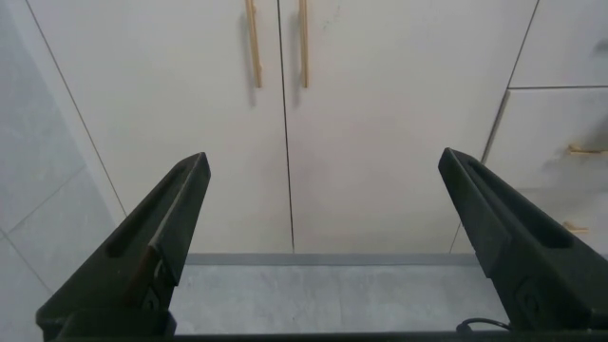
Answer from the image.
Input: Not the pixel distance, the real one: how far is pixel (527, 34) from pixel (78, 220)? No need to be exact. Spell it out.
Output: ninety centimetres
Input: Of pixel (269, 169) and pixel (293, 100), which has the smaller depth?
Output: pixel (293, 100)
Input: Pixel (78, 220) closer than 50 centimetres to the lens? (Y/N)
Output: N
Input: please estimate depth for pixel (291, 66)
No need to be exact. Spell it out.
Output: fifty-three centimetres
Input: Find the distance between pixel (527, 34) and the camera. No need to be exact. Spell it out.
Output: forty-nine centimetres
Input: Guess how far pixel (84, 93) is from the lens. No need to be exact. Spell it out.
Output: fifty-six centimetres
